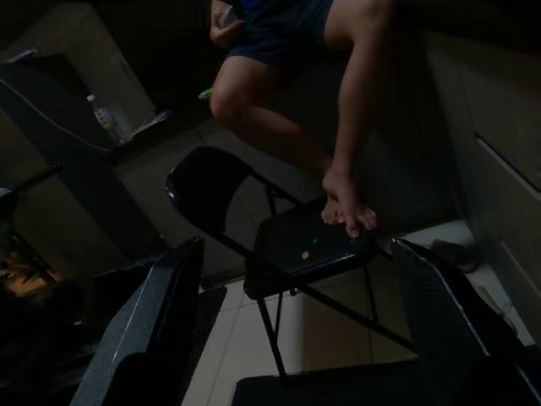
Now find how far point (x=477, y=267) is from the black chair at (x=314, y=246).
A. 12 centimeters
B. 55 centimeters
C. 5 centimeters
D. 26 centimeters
B
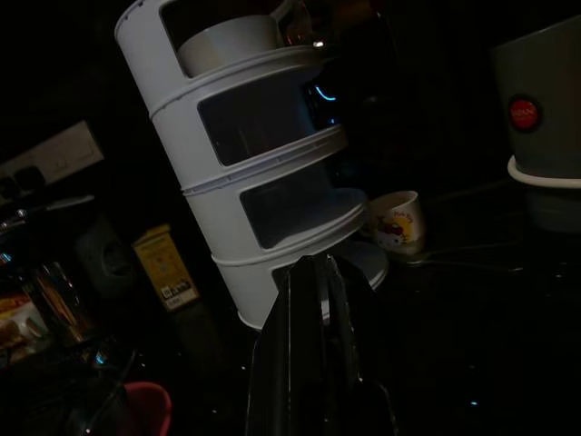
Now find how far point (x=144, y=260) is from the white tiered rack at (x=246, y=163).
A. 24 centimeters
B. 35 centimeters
B
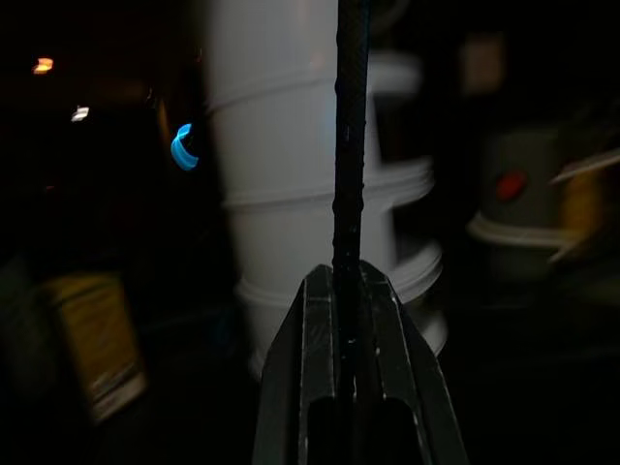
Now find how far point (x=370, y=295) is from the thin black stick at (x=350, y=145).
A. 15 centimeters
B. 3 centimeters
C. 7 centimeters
B
